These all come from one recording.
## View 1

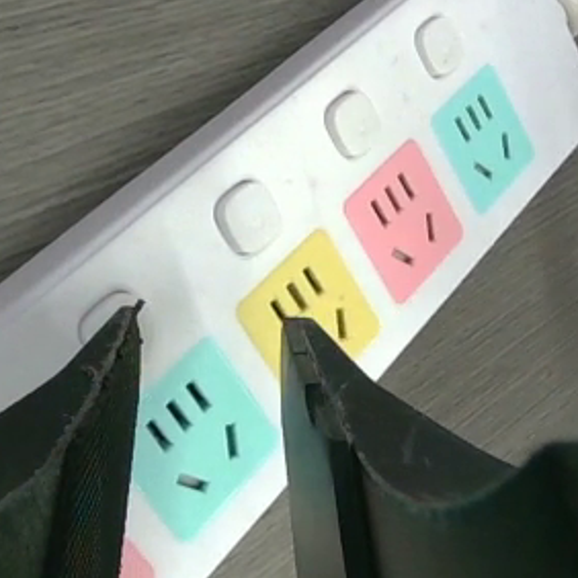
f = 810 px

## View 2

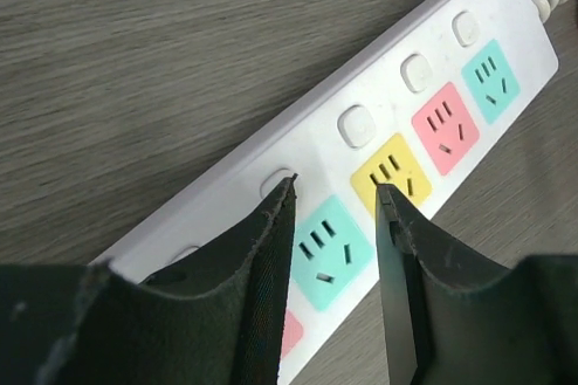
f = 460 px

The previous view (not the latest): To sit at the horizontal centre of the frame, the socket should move left.
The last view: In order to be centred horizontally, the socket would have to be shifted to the left.
